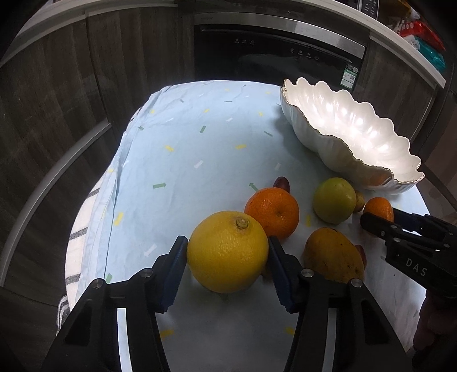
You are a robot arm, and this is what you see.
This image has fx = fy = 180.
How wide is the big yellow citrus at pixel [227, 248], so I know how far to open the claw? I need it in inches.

1.8

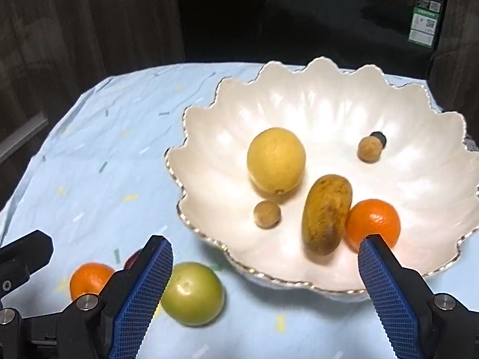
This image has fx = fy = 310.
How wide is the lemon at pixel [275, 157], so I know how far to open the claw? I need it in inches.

2.0

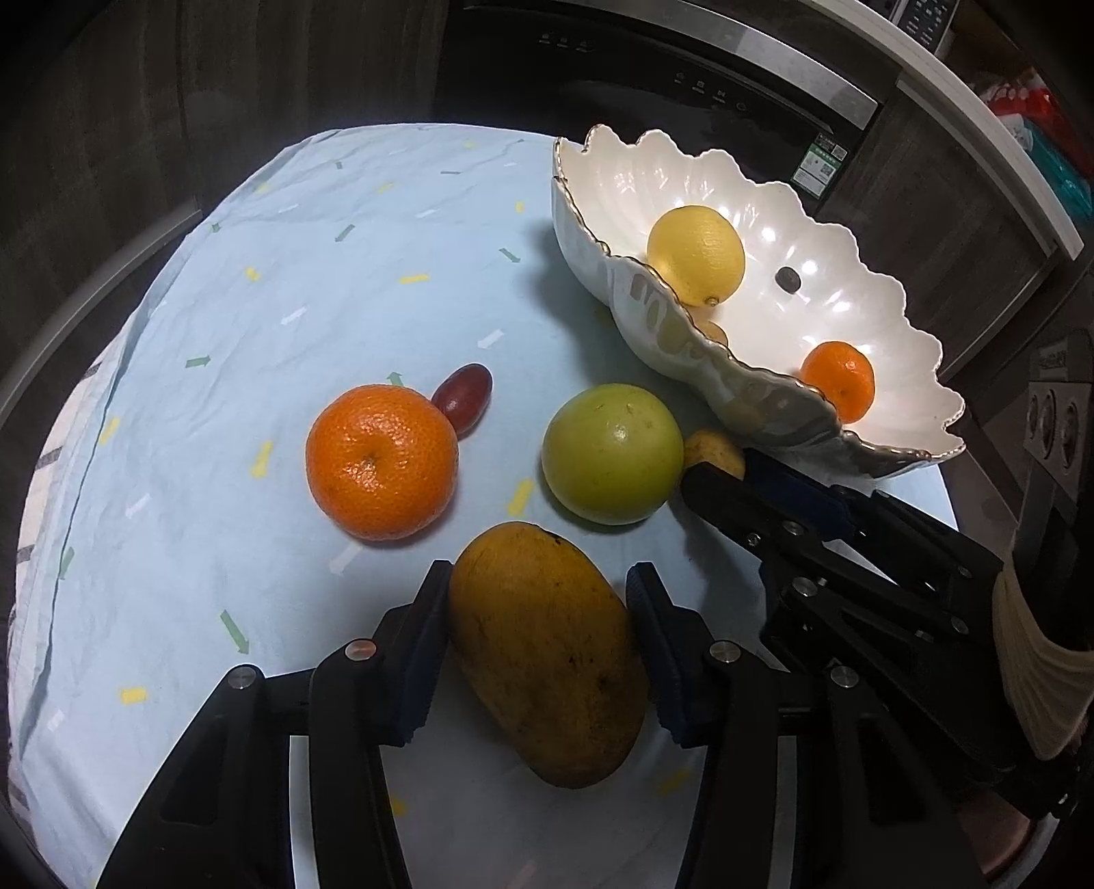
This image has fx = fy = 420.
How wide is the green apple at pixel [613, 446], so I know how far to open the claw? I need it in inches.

1.8

